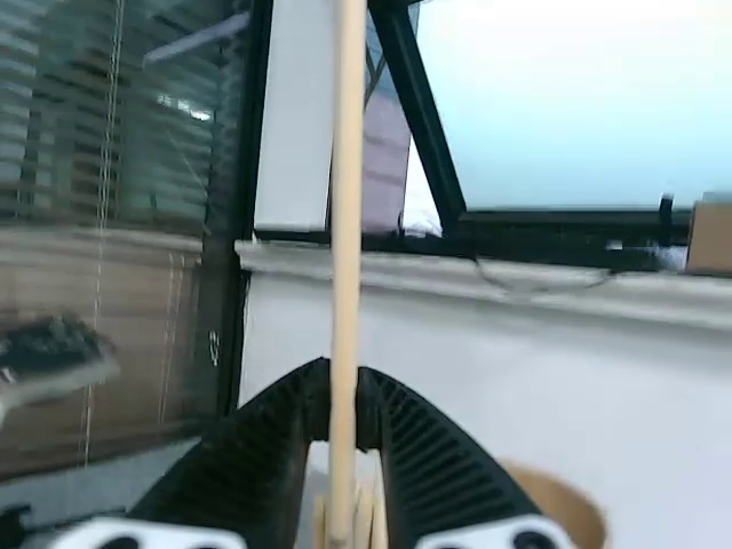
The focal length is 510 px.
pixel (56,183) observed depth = 23 in
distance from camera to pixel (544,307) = 17 in
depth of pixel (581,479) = 16 in
